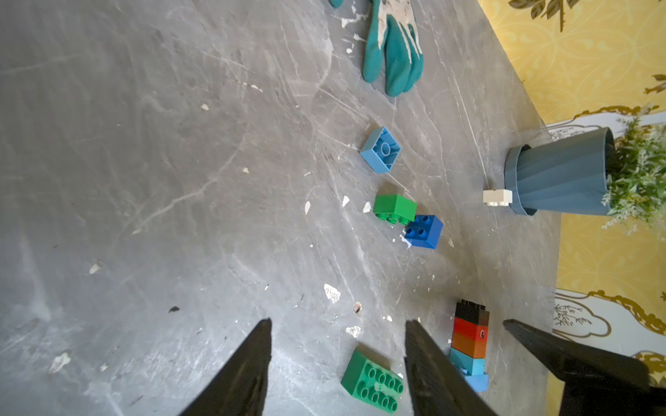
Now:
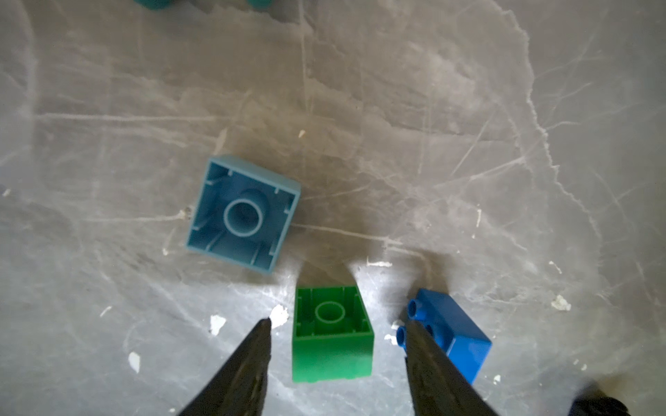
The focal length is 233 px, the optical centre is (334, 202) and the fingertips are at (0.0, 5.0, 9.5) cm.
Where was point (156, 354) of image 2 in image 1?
[317, 206]
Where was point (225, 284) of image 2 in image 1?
[354, 182]
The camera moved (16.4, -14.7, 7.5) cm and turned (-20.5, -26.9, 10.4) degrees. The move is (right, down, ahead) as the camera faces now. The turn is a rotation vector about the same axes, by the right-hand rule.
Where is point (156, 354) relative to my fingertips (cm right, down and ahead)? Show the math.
Match in image 1: (317, 206)
Lens distortion: small
Corrected for the turn = (317, 206) rotated by (20.5, 26.9, -10.4) degrees = (427, 107)
Disparity in x = 427 − 156 = 271 px
Pixels from centre = 427 − 334 = 93 px
Depth = (focal length × move right − pixels from centre × move ahead) ÷ disparity = (233 × 16.4 − 93 × 7.5) ÷ 271 = (3821.2 − 697.5) ÷ 271 = 3123.7 ÷ 271 = 11.5 cm
Right of the camera ≈ -8.8 cm
Down from the camera ≈ 7.1 cm
Offset = (right, down, depth) − fingertips = (-8.8, 7.1, 11.5) − (0.0, 5.0, 9.5) = (-8.8, 2.1, 2.0) cm
If I closed now, would that point be between the fingertips? no
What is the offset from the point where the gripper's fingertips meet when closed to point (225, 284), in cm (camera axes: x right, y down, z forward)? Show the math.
Match in image 1: (354, 182)
Lens distortion: small
Corrected for the turn = (354, 182) rotated by (20.5, 26.9, -10.4) degrees = (475, 61)
Disparity in x = 475 − 225 = 250 px
Pixels from centre = 475 − 334 = 141 px
Depth = (focal length × move right − pixels from centre × move ahead) ÷ disparity = (233 × 16.4 − 141 × 7.5) ÷ 250 = (3821.2 − 1057.5) ÷ 250 = 2763.7 ÷ 250 = 11.1 cm
Right of the camera ≈ -5.2 cm
Down from the camera ≈ 3.7 cm
Offset = (right, down, depth) − fingertips = (-5.2, 3.7, 11.1) − (0.0, 5.0, 9.5) = (-5.2, -1.3, 1.6) cm
If I closed now, would that point be between the fingertips? no
